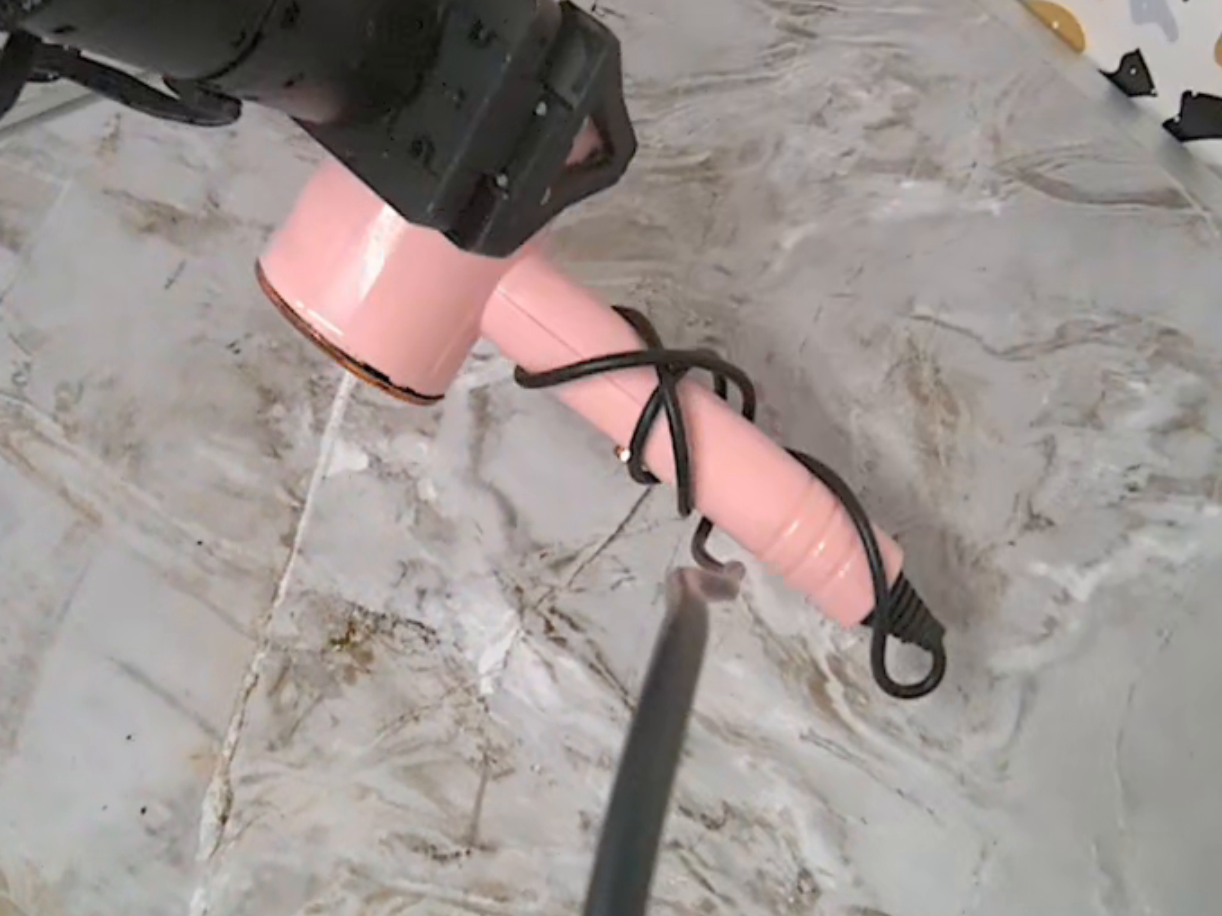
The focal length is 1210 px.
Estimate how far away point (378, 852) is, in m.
0.435
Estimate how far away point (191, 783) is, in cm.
44.8
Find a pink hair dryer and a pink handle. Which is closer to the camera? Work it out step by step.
Pink hair dryer: at (400, 297), depth ≈ 37.6 cm
Pink handle: at (544, 321), depth ≈ 43.1 cm
Comparison: 37.6 < 43.1
Closer: pink hair dryer
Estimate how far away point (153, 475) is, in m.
0.516
